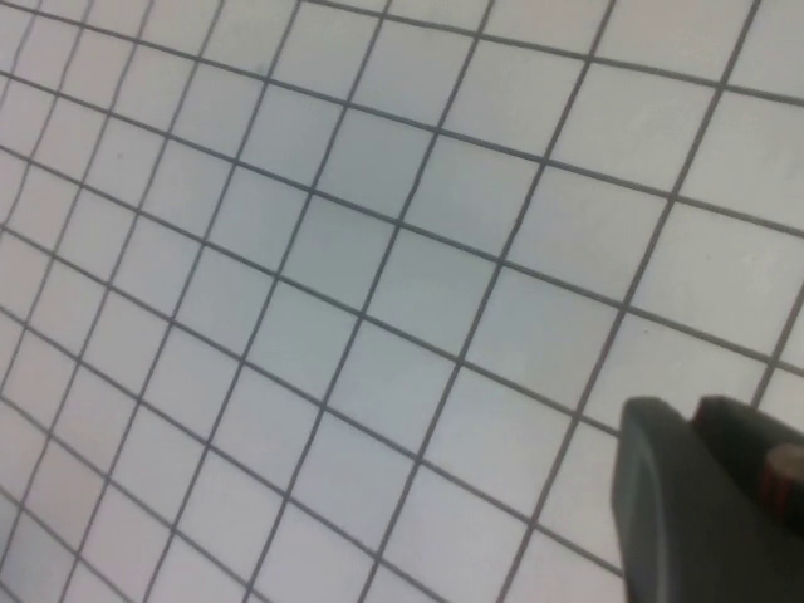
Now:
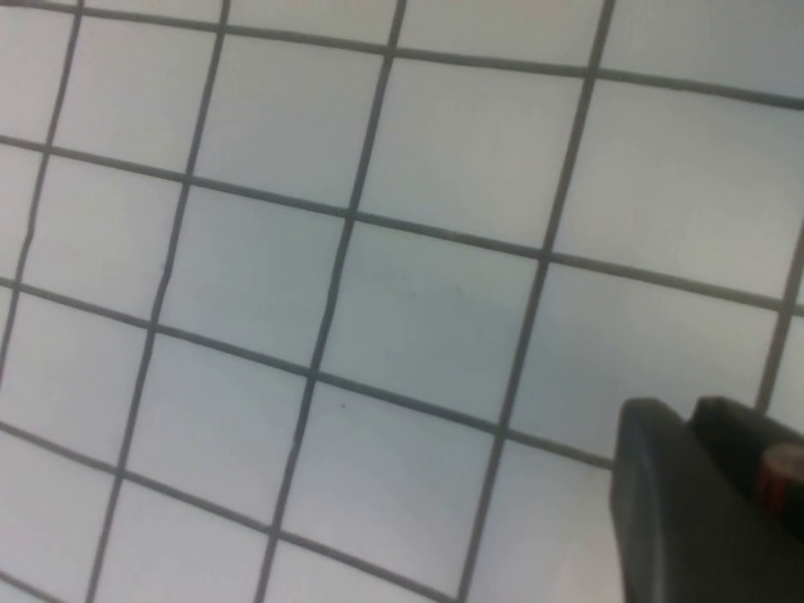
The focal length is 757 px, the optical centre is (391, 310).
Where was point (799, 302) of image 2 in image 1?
out of view
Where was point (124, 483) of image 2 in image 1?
[459, 369]
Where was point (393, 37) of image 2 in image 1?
[722, 74]
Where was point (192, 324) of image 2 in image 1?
[528, 264]
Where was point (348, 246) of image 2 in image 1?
[662, 220]
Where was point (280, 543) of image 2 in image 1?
[577, 424]
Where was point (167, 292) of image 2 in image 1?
[511, 239]
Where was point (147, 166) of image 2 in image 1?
[508, 149]
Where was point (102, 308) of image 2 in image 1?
[458, 246]
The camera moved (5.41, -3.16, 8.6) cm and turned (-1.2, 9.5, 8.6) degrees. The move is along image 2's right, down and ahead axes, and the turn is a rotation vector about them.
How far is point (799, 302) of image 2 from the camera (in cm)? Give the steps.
Match in image 1: out of view, so can't triangulate
Estimated depth ≈ 15.5 cm
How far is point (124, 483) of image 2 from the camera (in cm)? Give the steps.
Match in image 1: (459, 369)
Lens distortion: small
Corrected for the turn = (459, 369) rotated by (1.2, -9.5, -8.6) degrees = (341, 352)
Shift in x = 341 - 124 = 217 px
Pixels from centre = 341 - 391 = -50 px
Depth = (focal length * move right - pixels from centre * move ahead) / shift = (757 * 5.41 - (-50) * 8.6) / 217 = (4095.37 - (-430)) / 217 = 4525.37 / 217 = 20.9 cm
